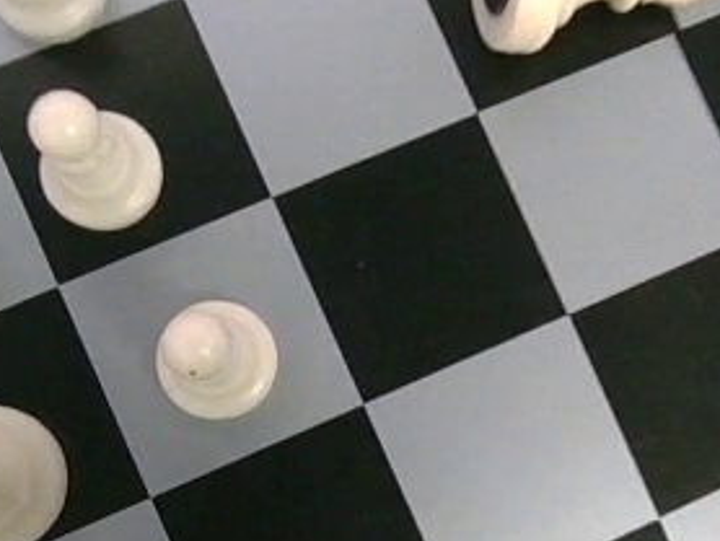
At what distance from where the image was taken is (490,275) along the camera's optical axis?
0.143 metres

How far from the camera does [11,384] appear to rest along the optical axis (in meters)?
0.140

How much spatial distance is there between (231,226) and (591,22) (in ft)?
0.195

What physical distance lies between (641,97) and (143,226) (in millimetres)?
73

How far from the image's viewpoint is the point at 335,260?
0.143 meters

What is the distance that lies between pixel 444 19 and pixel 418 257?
0.035 metres

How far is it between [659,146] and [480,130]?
26 millimetres

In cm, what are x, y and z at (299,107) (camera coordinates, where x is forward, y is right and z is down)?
(14.7, -0.8, -2.2)

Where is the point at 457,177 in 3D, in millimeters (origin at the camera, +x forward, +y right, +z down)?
(146, 14, -13)

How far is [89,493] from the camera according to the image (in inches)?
5.39

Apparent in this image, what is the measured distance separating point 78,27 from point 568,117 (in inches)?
2.70

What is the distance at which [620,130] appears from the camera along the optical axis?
14.7cm

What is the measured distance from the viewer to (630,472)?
0.138m

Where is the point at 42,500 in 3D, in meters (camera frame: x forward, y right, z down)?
(0.131, -0.041, 0.030)

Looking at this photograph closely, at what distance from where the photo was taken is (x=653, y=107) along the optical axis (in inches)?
5.82

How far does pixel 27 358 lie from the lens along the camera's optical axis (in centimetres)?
14.0

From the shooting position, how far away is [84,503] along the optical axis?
137mm
